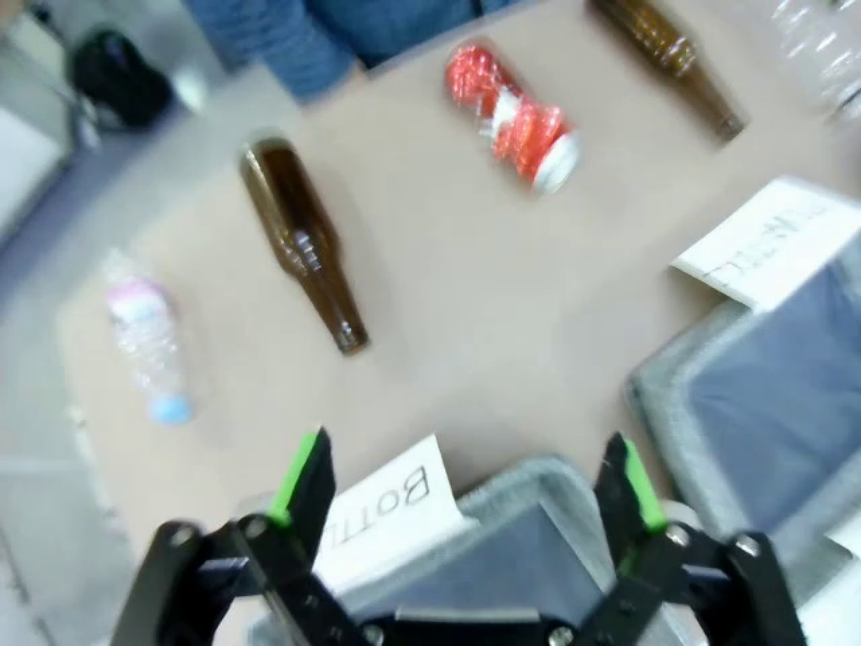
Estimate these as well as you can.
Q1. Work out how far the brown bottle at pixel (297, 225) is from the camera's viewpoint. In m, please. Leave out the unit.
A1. 0.37

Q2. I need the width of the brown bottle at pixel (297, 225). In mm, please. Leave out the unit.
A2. 48

